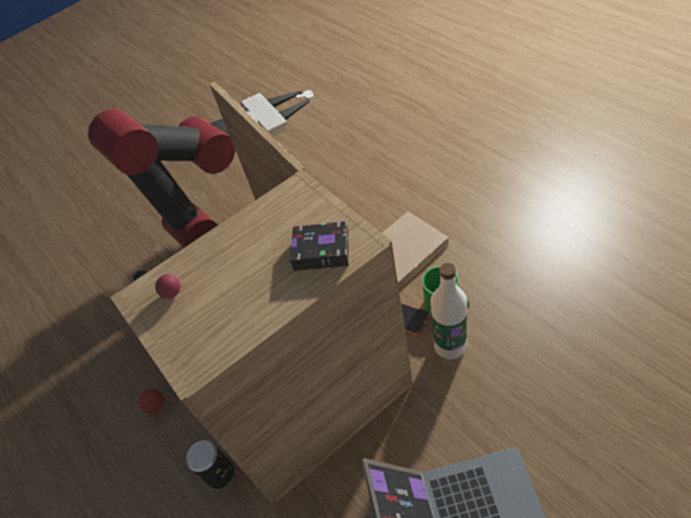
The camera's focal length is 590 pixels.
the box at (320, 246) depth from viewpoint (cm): 93.5
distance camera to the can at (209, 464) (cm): 118.3
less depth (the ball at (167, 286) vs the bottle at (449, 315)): ball
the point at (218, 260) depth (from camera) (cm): 98.9
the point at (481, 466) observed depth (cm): 120.4
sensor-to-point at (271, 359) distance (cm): 92.1
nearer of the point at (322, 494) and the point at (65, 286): point at (322, 494)
